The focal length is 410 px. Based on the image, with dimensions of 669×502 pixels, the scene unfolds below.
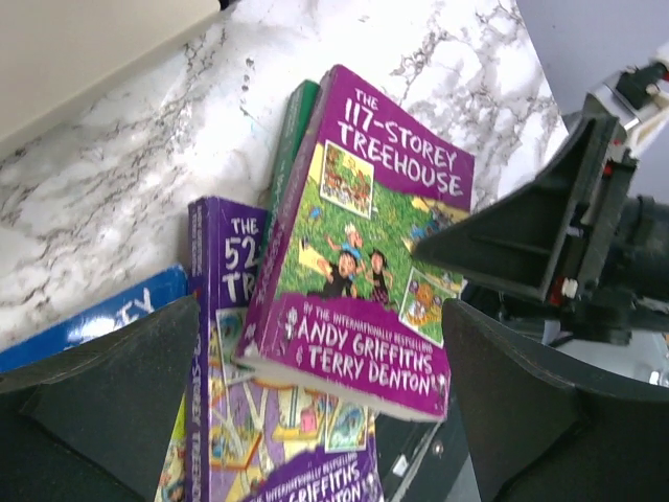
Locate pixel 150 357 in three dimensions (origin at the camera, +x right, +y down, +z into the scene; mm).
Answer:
(-51, 27, 110)

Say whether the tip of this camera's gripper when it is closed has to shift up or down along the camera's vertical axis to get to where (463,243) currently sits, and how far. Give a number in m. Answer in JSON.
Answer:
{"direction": "up", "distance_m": 0.027}

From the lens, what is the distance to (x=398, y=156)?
10.99 inches

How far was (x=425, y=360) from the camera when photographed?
24.6 cm

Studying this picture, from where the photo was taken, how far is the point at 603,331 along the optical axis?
33.2 cm

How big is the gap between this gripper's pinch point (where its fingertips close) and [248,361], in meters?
0.063

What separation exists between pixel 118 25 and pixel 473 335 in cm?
22.7

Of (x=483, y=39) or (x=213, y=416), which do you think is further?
(x=483, y=39)

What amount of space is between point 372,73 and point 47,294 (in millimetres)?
287

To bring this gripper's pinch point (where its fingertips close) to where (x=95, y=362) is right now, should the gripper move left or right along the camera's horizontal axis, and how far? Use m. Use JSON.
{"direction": "left", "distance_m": 0.046}

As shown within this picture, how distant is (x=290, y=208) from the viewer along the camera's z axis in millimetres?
221

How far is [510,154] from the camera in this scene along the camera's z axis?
1.537 ft

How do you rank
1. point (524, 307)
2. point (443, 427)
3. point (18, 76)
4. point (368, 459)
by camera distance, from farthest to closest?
point (524, 307), point (443, 427), point (368, 459), point (18, 76)

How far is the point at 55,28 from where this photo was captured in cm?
19.4

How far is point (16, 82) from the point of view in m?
0.185

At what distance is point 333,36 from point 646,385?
12.88 inches

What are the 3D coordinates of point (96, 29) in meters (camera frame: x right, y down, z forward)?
(-0.121, -0.114, 0.203)

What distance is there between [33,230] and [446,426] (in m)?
0.358

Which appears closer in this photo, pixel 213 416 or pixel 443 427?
pixel 213 416

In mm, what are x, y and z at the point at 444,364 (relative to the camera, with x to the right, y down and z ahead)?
(66, 67, 253)

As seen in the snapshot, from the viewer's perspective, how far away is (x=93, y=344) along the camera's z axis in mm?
98

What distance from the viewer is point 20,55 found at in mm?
186

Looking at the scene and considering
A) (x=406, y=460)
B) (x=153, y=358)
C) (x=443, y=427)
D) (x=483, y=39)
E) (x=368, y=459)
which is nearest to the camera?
(x=153, y=358)

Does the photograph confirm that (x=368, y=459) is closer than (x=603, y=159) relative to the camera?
No

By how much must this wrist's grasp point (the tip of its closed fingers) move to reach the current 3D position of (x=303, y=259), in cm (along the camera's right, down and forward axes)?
(-1.1, -1.7, 6.0)

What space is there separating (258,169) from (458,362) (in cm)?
20.2

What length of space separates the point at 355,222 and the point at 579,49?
1.564 feet
